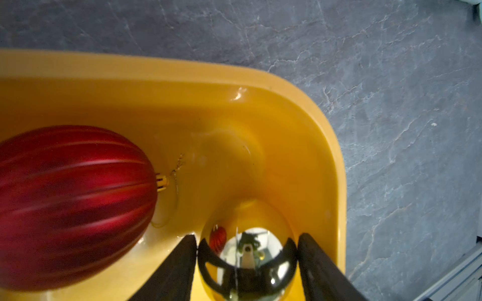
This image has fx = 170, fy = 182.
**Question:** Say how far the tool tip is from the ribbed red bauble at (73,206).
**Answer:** From the end effector fingertips to the ribbed red bauble at (73,206) it is 0.076 metres.

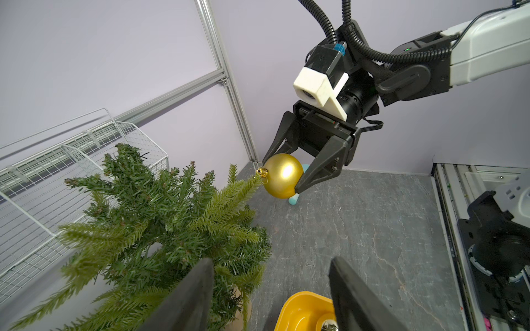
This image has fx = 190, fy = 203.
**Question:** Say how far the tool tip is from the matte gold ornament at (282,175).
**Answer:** From the end effector fingertips to the matte gold ornament at (282,175) it is 0.139 metres.

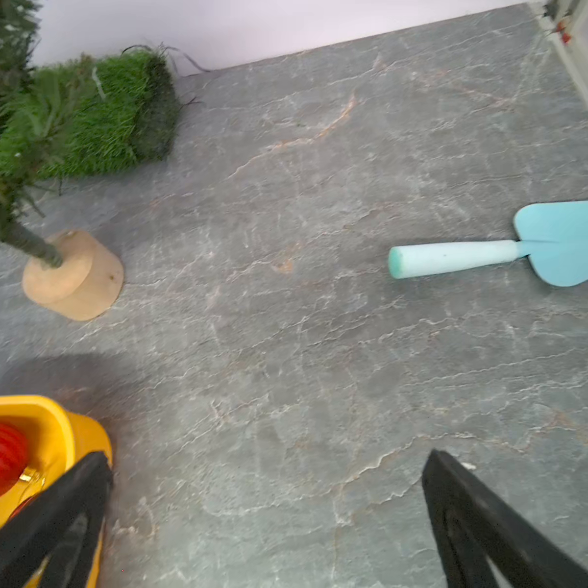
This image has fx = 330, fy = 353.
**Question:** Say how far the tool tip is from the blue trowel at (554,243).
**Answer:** From the end effector fingertips to the blue trowel at (554,243) it is 0.307 metres.

